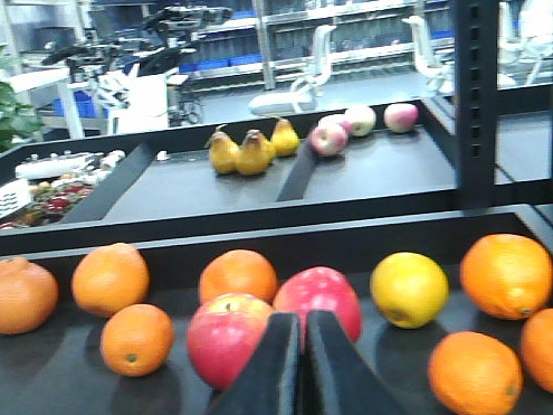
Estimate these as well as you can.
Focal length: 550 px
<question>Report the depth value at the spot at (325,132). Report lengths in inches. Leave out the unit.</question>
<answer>51.6</answer>
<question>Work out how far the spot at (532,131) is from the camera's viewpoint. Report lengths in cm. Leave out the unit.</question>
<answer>128.3</answer>
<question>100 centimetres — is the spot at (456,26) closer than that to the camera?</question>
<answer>yep</answer>
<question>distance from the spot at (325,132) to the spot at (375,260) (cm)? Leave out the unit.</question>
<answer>59.1</answer>
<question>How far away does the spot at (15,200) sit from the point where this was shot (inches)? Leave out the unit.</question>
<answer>48.9</answer>
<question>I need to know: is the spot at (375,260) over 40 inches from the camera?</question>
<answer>nope</answer>
